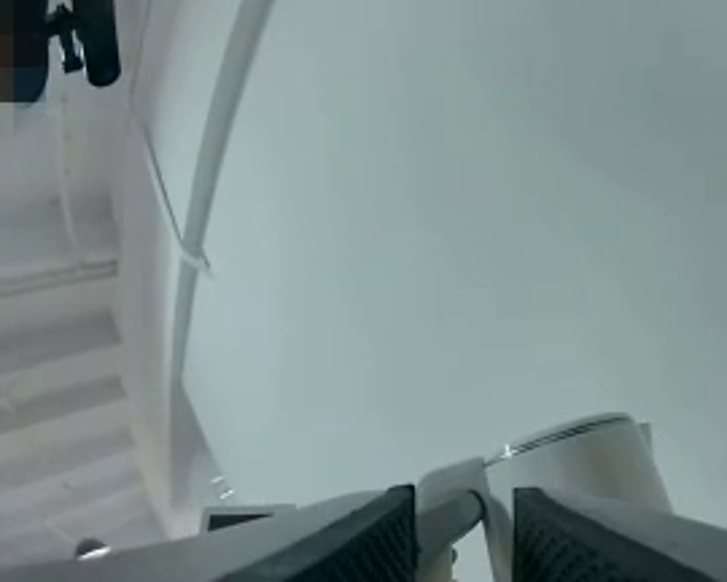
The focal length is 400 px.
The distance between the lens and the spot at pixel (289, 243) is 898 mm.
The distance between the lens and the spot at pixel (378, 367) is 731 mm.
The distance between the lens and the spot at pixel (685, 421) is 332 mm.
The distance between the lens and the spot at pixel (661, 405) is 352 mm.
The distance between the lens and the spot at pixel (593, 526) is 70 mm.
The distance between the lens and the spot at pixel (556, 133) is 401 mm.
